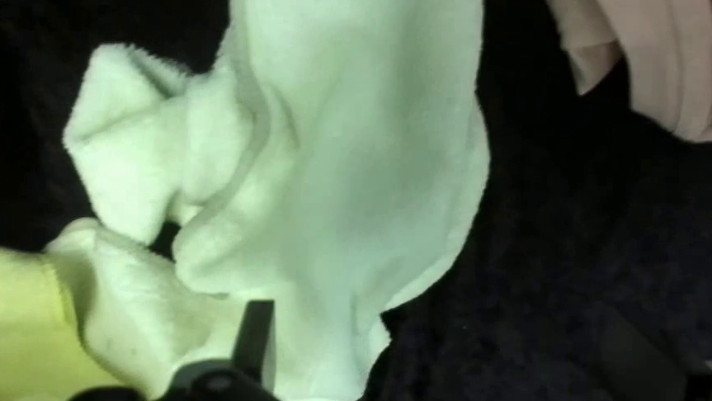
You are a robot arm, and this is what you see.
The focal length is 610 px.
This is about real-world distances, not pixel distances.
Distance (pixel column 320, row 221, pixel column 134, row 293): 0.09 m
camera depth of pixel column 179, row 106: 0.22 m
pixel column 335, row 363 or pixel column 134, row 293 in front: pixel column 335, row 363
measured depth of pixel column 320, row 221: 0.20 m
